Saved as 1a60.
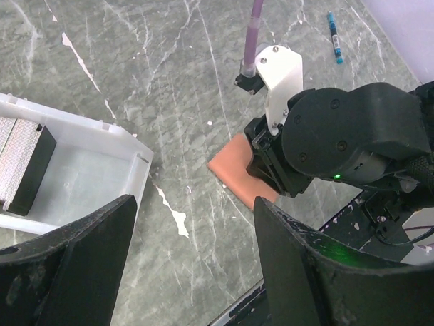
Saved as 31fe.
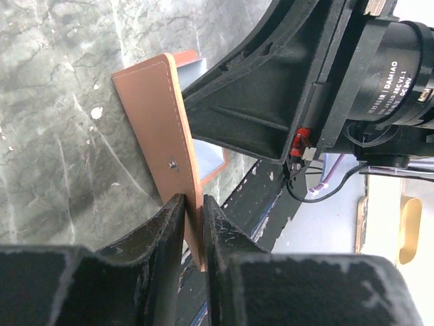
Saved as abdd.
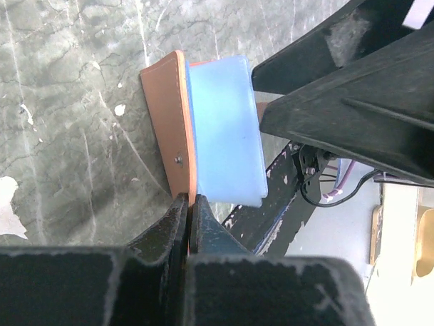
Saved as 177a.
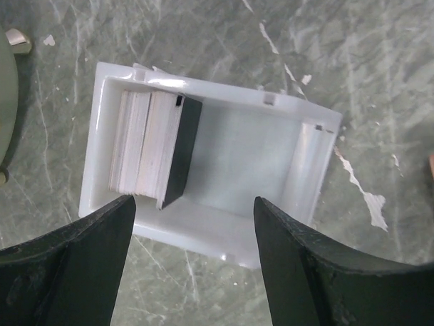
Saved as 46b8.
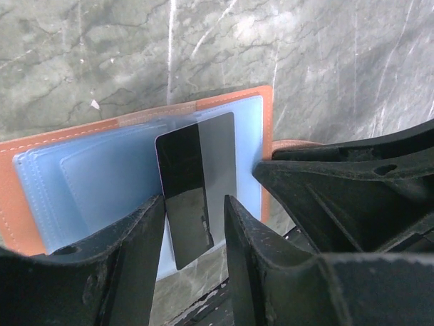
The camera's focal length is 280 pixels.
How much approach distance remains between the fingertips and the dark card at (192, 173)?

roughly 0.019 metres

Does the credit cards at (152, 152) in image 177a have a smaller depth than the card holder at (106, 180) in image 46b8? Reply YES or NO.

NO

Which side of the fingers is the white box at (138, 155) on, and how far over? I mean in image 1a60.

0.081 metres to the left

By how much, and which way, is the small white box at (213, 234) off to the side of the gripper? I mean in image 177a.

0.005 metres to the right

